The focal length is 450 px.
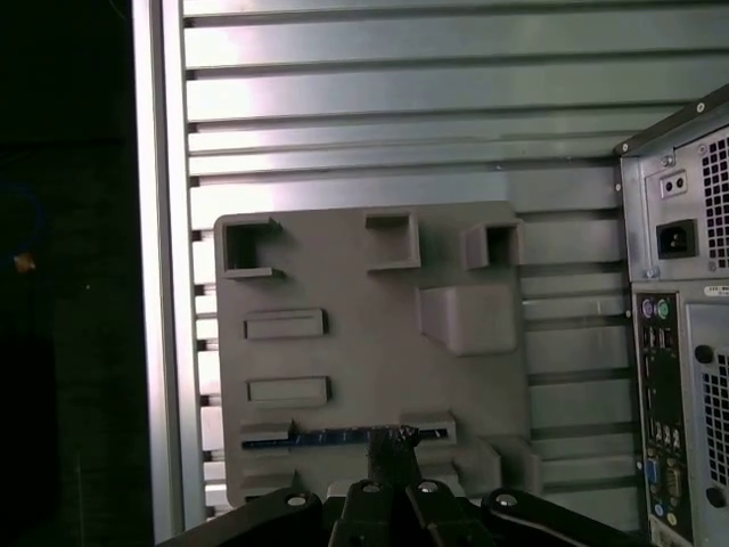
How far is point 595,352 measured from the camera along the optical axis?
0.331 m

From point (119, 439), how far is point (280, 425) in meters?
1.031

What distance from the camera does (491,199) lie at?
332 mm

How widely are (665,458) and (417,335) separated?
0.181 m

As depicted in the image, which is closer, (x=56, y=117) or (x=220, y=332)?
(x=220, y=332)

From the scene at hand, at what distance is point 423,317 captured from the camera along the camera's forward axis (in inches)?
12.24

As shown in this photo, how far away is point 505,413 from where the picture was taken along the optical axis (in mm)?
322

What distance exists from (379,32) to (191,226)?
20.1cm

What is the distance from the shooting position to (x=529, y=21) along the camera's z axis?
1.108ft

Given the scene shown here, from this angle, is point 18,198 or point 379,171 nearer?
point 379,171

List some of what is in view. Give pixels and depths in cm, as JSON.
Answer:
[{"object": "grey holder block", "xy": [376, 343], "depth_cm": 32.0}]

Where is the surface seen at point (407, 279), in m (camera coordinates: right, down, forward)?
(0.032, 0.000, 0.322)

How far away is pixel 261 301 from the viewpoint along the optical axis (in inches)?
12.60

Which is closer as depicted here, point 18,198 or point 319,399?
point 319,399

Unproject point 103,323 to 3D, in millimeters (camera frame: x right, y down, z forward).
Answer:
(-658, 110, 1135)

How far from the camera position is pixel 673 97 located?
1.111 feet

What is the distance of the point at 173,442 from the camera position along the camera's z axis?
32.5 centimetres

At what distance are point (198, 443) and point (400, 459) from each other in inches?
9.13
